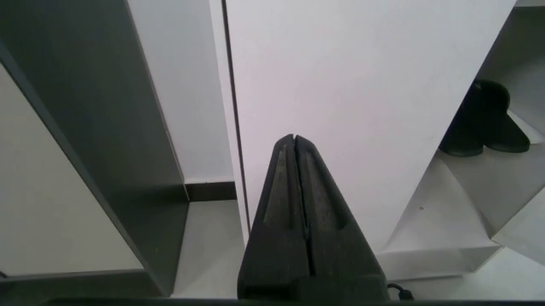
The distance of the surface at x=452, y=187 from the black slippers at pixel x=481, y=119 is about 23.8 cm.
In this image, the depth of the black slippers at pixel x=481, y=119 is roughly 46.5 cm.
As the crow flies, the surface at x=484, y=31 to the surface at x=532, y=278 is 69.6 cm.
By my estimate, the surface at x=241, y=132 is 31.2 cm from the camera.
